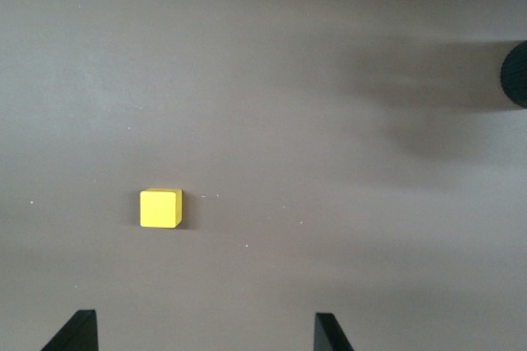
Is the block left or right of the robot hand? left
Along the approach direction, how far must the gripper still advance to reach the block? 13.4 inches
